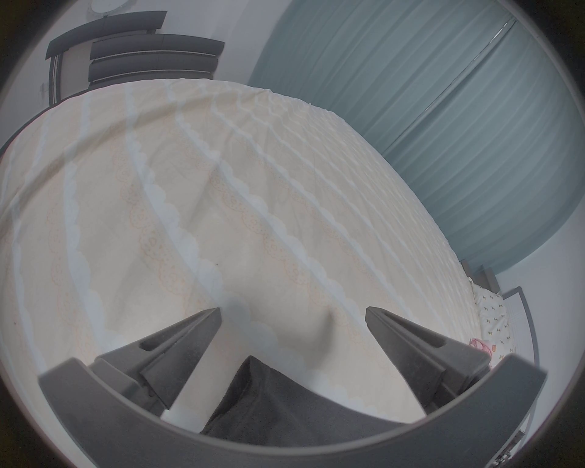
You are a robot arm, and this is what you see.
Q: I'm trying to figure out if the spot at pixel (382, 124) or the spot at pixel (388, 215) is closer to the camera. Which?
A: spot at pixel (388, 215)
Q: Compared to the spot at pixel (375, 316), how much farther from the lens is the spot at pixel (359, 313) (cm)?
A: 6.7
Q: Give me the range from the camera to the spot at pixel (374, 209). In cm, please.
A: 30.1
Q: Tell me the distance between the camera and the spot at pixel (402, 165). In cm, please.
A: 104.9
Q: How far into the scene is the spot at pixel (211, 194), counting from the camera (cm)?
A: 12.9
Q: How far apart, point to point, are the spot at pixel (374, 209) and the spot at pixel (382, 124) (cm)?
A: 119.1
